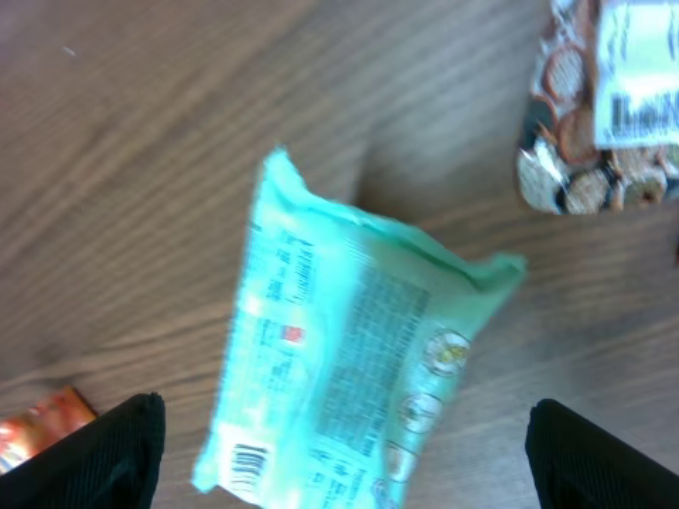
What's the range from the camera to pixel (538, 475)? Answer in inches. Approximately 3.5 inches
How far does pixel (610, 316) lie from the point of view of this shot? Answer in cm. Approximately 20.9 centimeters
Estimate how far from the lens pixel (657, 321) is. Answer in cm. Approximately 20.3 centimeters
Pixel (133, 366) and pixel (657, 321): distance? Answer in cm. Approximately 29.6 centimeters
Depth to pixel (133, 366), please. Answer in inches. Approximately 11.8 inches
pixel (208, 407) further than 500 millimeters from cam No
